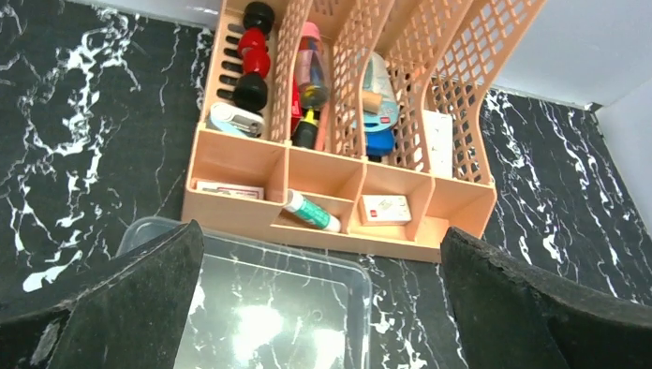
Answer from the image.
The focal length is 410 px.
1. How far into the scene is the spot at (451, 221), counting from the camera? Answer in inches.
about 20.1 in
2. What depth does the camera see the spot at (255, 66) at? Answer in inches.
about 19.4 in
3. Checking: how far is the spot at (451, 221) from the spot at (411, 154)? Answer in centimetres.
about 10.4 cm
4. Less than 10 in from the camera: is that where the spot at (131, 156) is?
no
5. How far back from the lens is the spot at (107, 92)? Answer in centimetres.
about 44.1 cm
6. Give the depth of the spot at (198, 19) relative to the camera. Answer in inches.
about 21.4 in
